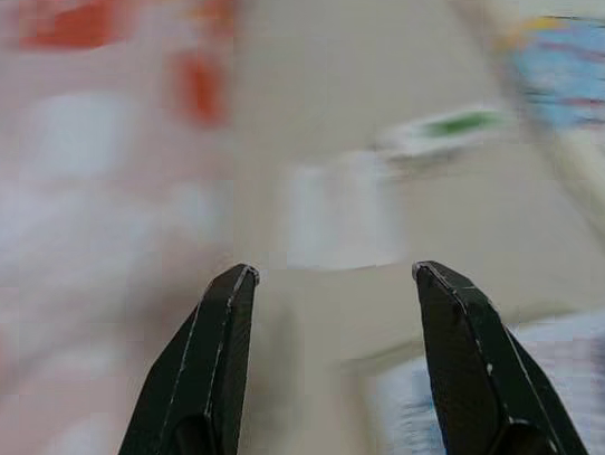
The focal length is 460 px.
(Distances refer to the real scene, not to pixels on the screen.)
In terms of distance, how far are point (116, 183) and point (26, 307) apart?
74mm

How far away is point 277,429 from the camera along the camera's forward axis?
301 mm

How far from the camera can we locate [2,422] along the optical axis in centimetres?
18.8

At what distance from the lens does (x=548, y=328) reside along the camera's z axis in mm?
293

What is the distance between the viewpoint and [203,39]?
31.2cm

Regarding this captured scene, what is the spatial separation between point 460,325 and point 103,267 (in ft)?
0.588

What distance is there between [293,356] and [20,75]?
236mm

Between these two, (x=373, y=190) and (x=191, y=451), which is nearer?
(x=191, y=451)

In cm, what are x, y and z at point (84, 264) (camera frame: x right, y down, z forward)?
(-10.1, 1.7, 21.0)

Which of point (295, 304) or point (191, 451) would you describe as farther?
point (295, 304)

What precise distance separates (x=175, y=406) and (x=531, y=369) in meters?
0.056

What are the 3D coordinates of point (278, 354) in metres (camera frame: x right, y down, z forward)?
(-0.017, 0.090, 0.320)

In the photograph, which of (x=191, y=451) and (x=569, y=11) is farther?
(x=569, y=11)

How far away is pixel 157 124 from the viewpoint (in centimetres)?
26.5

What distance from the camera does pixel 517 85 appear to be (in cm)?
44.9

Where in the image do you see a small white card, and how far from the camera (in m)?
(339,210), 0.361 m

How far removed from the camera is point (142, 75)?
0.884 feet

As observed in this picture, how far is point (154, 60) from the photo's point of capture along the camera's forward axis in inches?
10.95
